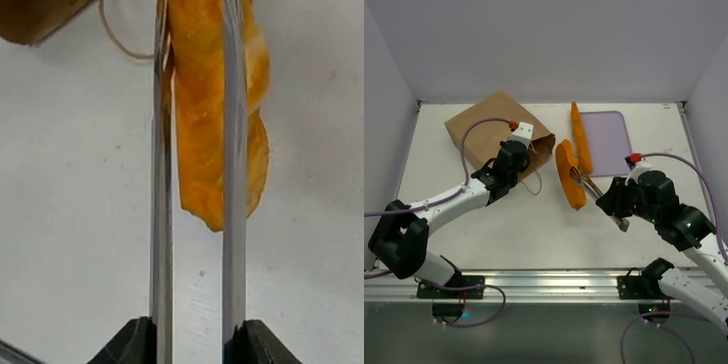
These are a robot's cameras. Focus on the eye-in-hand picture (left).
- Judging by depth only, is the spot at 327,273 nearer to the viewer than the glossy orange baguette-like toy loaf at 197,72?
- No
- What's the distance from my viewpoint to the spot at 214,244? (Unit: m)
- 0.371 metres
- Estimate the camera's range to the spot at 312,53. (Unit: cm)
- 35.9 centimetres
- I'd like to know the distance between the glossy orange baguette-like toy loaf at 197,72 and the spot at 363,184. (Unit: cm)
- 19.9 centimetres
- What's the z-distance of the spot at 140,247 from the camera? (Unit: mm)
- 400 millimetres
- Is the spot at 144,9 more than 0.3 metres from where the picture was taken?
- Yes
